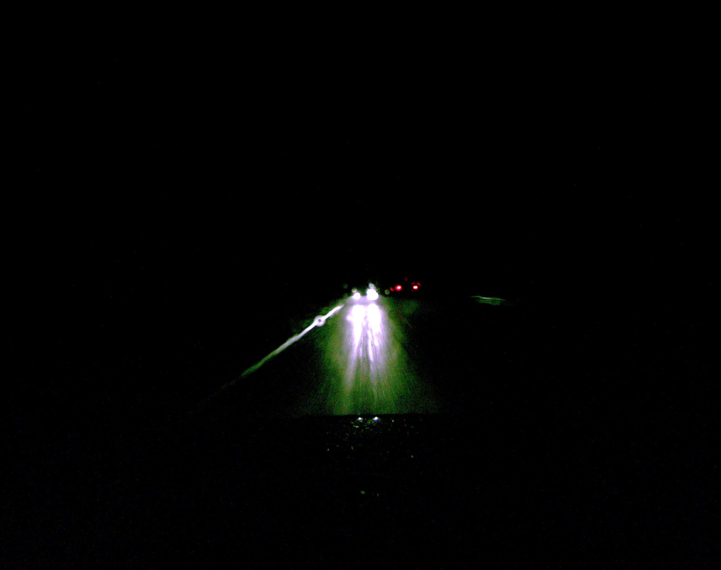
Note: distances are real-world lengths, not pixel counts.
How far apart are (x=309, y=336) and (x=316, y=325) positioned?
2043 mm

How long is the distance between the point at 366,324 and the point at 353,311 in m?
6.39

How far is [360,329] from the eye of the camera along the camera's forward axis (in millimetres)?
9861

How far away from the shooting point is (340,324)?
11.3 meters

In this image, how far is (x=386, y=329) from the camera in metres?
9.41

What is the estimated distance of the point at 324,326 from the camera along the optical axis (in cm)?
1099

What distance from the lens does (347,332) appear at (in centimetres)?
945

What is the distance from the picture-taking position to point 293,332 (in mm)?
8211

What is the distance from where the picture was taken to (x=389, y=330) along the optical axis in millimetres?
9289

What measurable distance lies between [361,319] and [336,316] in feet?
7.73

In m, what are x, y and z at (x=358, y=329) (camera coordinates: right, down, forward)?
(-0.11, 1.61, 9.72)

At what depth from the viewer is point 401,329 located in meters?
9.27

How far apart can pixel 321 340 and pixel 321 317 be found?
5.03 m

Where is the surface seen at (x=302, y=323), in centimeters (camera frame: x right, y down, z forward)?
(-243, 148, 1040)

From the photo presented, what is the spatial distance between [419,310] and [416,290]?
22.9 feet

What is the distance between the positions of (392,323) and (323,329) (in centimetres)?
292

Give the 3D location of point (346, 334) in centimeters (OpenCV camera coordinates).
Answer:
(-57, 165, 908)

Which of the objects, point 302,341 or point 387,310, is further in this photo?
point 387,310

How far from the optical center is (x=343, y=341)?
7.86 meters
